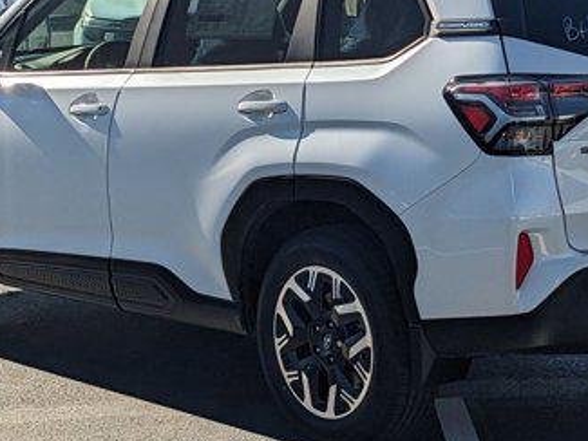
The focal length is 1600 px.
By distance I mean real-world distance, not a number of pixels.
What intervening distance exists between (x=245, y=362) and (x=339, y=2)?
1958 millimetres

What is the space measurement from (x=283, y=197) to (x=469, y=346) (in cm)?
89

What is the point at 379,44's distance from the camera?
532cm

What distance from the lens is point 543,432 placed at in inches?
225

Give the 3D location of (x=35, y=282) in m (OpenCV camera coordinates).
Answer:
(-1.07, 0.26, 6.69)

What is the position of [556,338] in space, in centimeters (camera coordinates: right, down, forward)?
(81, 37, 494)

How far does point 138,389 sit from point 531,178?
7.57 feet

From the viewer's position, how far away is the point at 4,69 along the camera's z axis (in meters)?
6.83

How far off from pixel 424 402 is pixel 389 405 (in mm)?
141

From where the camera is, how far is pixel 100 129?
620 centimetres

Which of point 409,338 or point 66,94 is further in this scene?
point 66,94

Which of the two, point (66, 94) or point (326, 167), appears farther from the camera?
point (66, 94)

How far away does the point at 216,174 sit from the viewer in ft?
18.8

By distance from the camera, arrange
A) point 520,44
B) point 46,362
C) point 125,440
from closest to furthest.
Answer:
1. point 520,44
2. point 125,440
3. point 46,362

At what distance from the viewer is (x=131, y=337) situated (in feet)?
24.4

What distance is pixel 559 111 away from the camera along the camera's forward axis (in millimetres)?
4855

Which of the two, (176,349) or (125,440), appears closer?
(125,440)

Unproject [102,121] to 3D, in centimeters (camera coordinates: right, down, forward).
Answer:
(-74, -38, 620)

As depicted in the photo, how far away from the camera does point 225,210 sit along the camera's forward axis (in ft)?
18.7

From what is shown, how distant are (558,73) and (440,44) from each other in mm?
403

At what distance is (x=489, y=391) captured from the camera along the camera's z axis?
6.25 metres

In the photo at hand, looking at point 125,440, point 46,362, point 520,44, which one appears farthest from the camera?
point 46,362

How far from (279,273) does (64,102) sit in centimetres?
136
